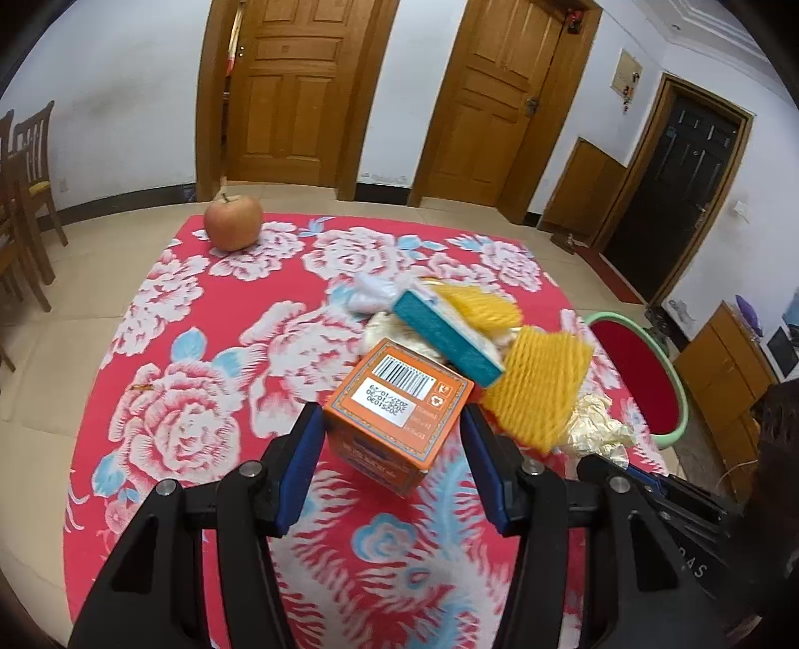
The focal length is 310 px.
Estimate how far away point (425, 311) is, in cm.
18.8
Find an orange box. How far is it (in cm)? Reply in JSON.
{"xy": [389, 418], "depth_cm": 10.6}
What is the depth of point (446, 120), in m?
1.67
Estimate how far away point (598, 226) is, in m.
2.31
